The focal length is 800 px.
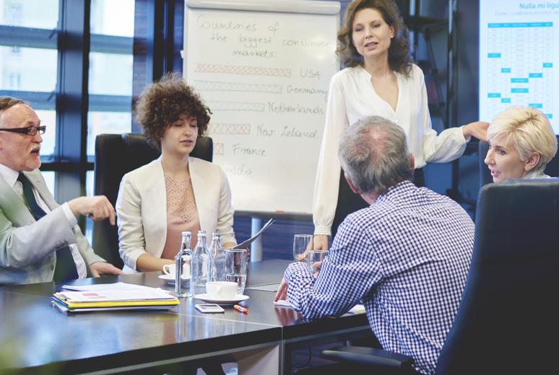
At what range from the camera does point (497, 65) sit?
3.99m

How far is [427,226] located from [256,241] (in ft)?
7.96

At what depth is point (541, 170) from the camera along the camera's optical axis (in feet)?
8.40

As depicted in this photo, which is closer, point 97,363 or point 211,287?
point 97,363

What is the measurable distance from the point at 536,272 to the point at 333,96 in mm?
2019

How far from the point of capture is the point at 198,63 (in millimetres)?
4328

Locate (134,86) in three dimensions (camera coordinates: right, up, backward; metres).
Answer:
(-0.97, 0.67, -5.39)

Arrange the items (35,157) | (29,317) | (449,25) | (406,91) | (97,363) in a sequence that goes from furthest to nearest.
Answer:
(449,25)
(406,91)
(35,157)
(29,317)
(97,363)

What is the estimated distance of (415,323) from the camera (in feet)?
5.83

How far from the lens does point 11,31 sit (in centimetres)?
493

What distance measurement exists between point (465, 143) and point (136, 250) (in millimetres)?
1512

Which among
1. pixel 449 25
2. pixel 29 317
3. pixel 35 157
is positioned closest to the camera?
pixel 29 317

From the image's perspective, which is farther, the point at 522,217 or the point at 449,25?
the point at 449,25

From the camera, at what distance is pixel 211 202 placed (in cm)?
309

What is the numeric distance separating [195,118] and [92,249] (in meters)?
0.64

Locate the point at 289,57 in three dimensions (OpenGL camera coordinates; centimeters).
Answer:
(5, 70, -428)

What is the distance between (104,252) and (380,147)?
4.88ft

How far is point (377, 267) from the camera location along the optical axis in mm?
1792

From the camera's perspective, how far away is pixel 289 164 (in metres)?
4.29

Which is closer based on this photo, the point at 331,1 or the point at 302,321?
the point at 302,321

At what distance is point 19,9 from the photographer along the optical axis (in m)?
4.97

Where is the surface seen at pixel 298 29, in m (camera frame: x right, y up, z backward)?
(0.10, 0.84, -4.28)

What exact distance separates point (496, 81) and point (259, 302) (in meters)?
2.34
